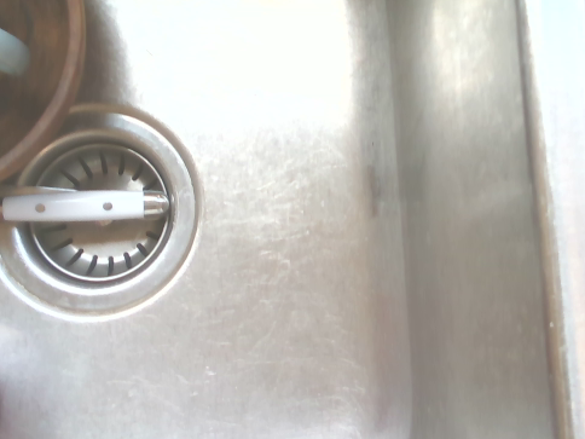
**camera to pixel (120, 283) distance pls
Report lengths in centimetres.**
About 44 cm.

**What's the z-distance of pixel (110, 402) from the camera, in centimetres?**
About 43 cm.

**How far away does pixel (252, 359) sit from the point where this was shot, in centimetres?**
About 44 cm.

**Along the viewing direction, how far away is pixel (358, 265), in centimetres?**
About 44 cm.

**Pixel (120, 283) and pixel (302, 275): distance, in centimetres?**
About 11 cm.

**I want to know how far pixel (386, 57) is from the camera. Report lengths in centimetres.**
About 43 cm.

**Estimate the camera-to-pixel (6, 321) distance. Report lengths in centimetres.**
About 43 cm.

